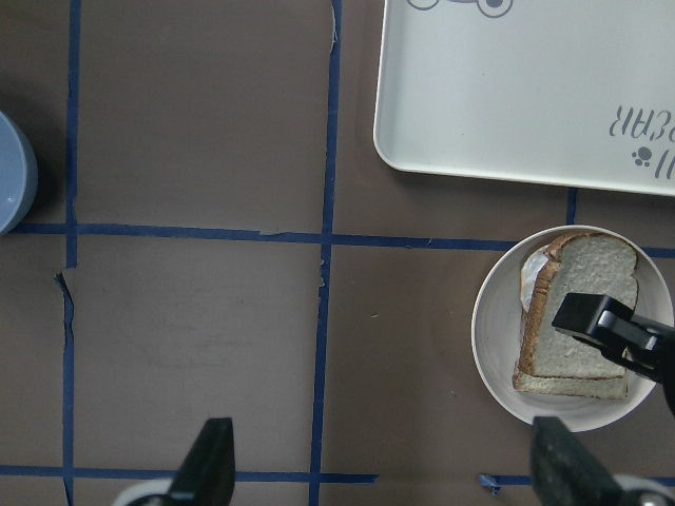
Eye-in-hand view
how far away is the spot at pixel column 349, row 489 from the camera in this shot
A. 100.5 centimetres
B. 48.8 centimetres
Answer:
B
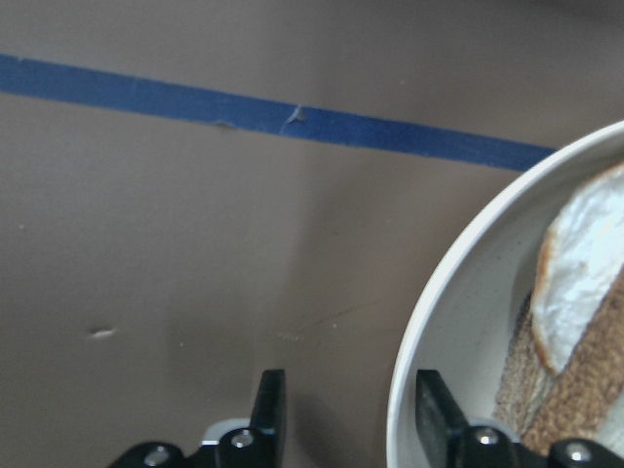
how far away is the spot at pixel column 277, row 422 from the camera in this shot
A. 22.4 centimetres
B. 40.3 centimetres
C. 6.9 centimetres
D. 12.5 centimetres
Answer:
D
